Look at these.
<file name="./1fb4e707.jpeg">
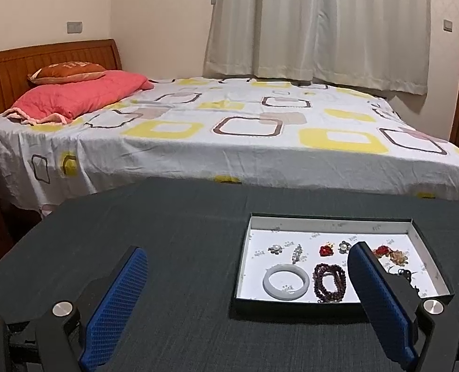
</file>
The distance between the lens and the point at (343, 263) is 0.446 m.
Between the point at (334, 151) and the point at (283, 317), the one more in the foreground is the point at (283, 317).
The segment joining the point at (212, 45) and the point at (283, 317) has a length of 2.016 m.
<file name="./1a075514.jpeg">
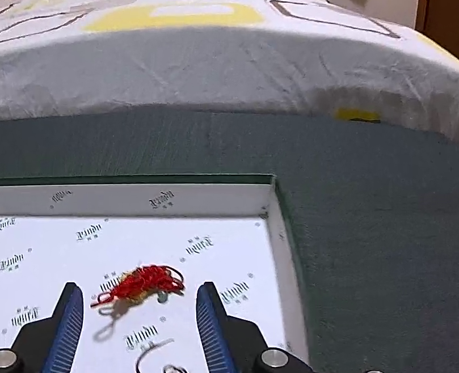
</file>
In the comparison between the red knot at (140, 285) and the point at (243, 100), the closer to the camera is the red knot at (140, 285).
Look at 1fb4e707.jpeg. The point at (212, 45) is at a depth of 1.953 m.
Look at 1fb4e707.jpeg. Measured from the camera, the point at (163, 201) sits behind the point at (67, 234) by 0.136 m.
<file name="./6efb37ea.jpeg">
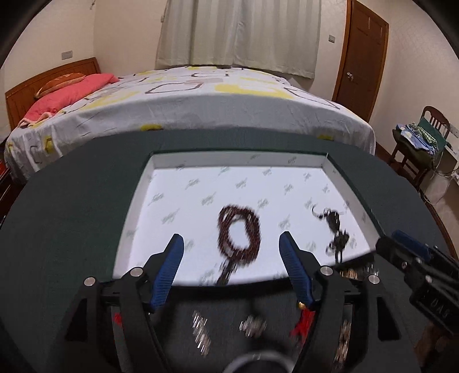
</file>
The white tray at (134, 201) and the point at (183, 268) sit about 0.108 m from each other.
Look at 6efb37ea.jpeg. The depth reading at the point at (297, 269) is 0.082 m.
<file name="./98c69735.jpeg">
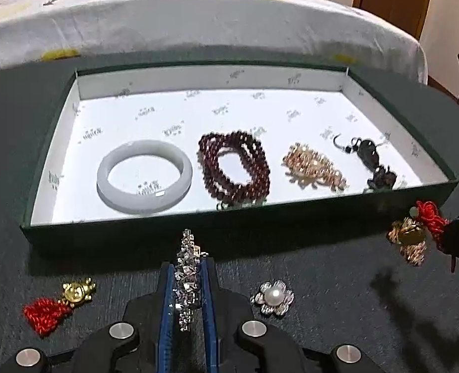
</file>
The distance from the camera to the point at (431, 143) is 0.335 m.
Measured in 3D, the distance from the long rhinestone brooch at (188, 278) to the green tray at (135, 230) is 0.049 m.
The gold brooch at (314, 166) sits 0.241 m from the camera.
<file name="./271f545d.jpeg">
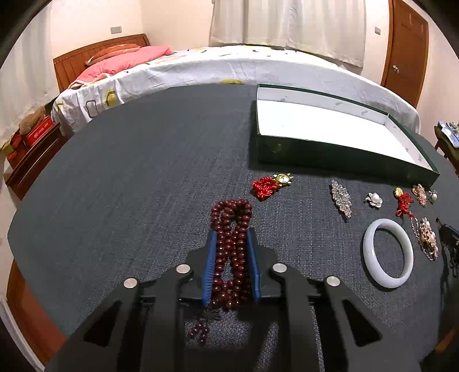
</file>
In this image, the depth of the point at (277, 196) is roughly 0.155 m.
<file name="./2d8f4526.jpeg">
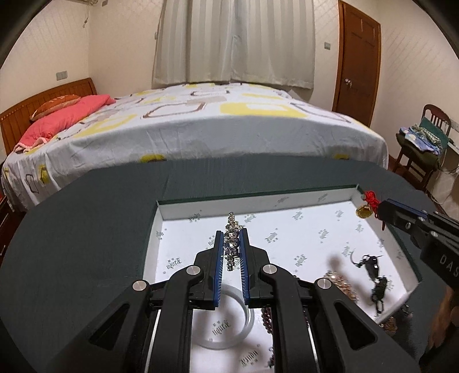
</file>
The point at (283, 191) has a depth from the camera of 0.244 m.
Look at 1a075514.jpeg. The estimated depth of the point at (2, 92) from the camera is 0.419 m.
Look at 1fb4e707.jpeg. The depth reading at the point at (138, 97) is 1.490 m.
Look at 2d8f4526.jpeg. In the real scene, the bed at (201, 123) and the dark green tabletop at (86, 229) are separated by 0.358 m, point to point.
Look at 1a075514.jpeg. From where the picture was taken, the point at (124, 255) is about 0.214 m away.
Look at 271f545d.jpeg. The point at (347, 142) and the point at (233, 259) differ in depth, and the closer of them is the point at (233, 259).
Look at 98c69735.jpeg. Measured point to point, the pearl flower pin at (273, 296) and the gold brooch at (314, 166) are 0.121 m apart.
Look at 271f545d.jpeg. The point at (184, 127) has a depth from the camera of 0.252 m.
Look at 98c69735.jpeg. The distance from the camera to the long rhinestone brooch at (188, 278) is 0.120 m.
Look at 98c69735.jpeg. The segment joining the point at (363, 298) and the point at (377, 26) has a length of 0.630 m.
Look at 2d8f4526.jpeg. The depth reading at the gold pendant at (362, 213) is 0.143 m.
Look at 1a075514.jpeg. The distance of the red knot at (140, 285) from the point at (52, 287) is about 0.059 m.
